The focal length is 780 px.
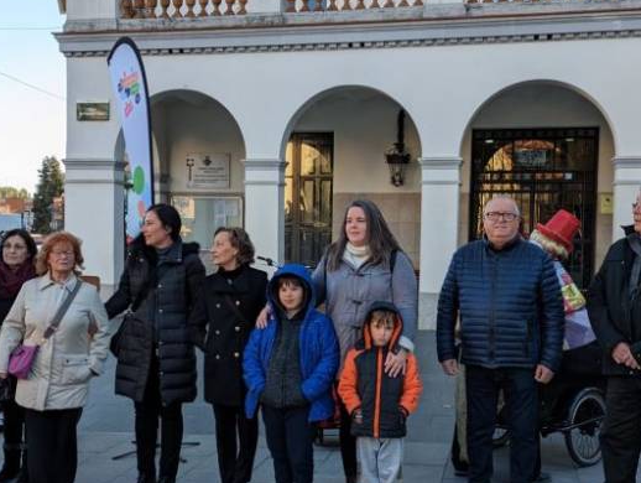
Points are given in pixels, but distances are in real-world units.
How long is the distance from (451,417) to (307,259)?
7812 millimetres

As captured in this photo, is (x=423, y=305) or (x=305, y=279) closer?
(x=305, y=279)

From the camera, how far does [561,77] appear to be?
11.7 metres

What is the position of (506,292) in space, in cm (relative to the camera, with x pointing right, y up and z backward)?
(109, -30, -456)

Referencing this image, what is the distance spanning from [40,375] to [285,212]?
973cm

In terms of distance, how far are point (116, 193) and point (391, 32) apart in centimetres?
525

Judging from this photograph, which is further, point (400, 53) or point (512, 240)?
point (400, 53)

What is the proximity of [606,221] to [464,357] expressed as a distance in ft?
31.0

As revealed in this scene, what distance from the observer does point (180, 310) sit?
5.11 meters

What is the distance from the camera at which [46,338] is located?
5035mm

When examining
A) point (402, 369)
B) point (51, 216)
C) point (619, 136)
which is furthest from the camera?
point (51, 216)

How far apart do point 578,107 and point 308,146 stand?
4873 mm

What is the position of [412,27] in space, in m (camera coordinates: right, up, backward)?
(1.43, 3.29, -12.21)

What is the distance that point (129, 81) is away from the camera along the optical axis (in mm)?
8153

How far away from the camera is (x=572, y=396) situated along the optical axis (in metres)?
5.74

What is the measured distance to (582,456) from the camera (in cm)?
585

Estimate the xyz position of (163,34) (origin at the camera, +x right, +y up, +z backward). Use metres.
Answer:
(-2.59, 3.43, -13.15)

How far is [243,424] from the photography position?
16.2 feet

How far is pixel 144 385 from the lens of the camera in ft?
16.8

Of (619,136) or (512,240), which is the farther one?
(619,136)

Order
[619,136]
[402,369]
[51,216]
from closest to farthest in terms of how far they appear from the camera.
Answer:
[402,369]
[619,136]
[51,216]

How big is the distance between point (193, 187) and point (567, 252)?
420 inches

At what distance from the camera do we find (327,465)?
19.6 feet
